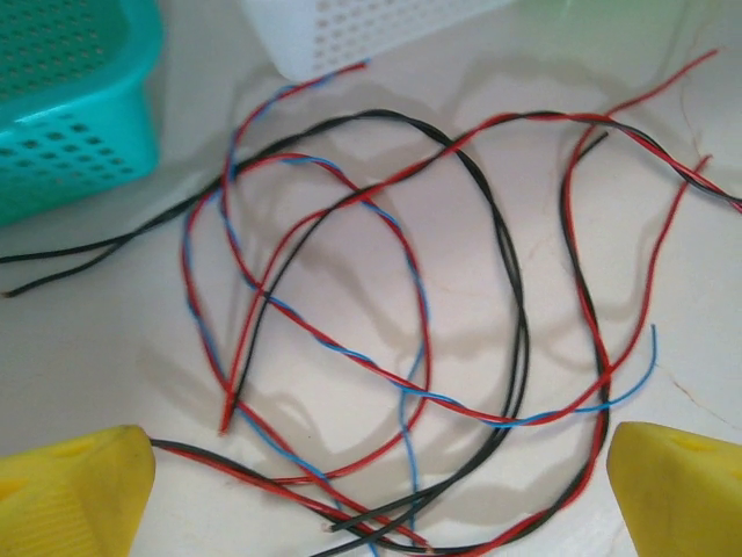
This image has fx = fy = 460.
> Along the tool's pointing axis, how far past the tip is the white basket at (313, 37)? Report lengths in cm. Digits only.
21
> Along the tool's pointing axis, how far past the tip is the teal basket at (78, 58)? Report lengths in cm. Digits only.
26
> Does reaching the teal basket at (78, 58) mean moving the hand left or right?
left
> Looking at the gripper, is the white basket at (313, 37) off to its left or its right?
left
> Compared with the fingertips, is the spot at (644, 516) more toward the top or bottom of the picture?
bottom
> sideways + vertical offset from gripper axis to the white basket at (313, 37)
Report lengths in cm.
4 left, then 8 up
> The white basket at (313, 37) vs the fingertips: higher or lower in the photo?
higher
